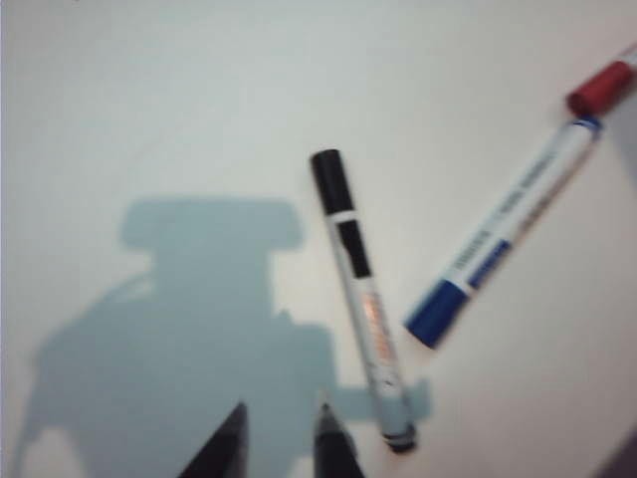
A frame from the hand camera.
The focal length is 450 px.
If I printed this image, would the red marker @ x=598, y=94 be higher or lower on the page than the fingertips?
Higher
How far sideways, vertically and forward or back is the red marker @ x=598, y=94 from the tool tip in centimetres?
Right 14.7cm, up 3.2cm, forward 17.6cm
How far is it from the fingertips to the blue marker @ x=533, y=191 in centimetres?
18.2cm
